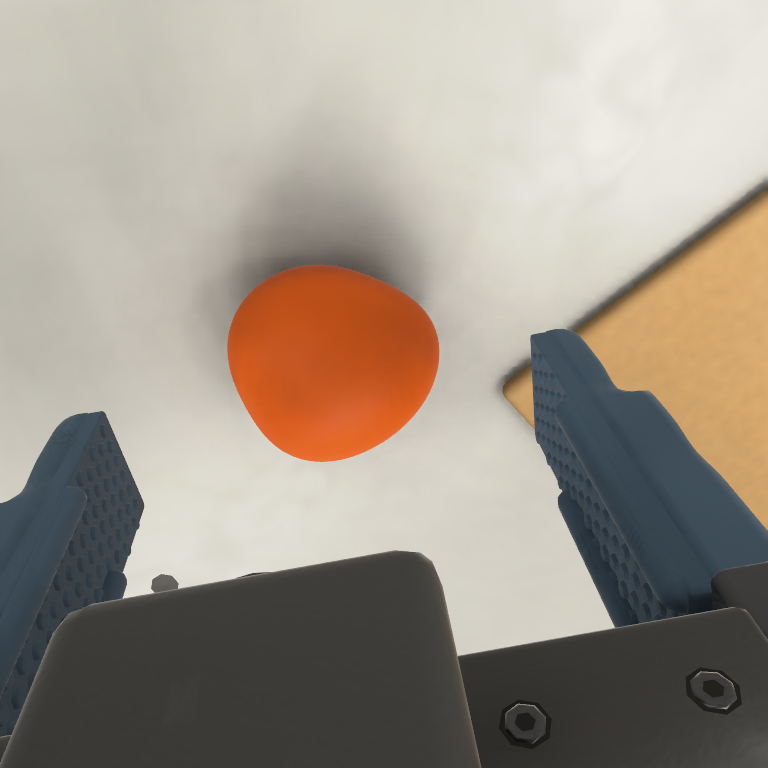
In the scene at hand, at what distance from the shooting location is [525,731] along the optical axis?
0.06 m

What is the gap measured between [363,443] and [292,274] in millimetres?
52

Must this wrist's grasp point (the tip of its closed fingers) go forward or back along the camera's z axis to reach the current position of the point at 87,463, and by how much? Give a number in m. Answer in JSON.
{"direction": "back", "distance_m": 0.020}

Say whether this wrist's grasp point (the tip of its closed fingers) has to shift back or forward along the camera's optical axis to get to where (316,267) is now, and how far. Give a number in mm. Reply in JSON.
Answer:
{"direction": "forward", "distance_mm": 40}

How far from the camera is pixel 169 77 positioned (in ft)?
0.62

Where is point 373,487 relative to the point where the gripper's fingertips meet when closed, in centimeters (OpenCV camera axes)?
(0.9, 3.1, 10.8)

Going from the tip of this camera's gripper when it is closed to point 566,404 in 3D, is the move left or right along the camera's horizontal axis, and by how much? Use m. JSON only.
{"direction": "right", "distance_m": 0.046}

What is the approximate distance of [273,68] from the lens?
189mm

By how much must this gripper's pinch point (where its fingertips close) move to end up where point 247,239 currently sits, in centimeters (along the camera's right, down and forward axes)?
(-3.0, -5.4, 5.5)

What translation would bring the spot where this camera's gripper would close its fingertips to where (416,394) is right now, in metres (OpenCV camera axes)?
(0.022, -0.006, 0.032)

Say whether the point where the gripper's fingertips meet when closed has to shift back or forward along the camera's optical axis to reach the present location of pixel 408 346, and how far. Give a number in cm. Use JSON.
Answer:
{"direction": "forward", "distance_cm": 2.9}

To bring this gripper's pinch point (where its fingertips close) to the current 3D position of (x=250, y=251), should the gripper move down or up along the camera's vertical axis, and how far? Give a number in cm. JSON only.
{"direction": "up", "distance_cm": 5.1}

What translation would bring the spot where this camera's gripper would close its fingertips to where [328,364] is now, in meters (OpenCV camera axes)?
(-0.002, -0.014, 0.020)

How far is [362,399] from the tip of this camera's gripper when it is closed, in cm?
2.3

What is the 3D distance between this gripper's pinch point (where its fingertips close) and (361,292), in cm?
4.8

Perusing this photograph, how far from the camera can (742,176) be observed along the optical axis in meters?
0.22

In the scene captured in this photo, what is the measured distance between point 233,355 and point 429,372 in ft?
0.18

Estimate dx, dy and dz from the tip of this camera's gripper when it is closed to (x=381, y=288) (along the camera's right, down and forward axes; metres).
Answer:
(0.012, -0.036, 0.039)

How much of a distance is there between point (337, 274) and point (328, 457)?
52 mm

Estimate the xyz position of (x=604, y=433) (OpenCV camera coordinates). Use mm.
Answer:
(37, 8, 116)
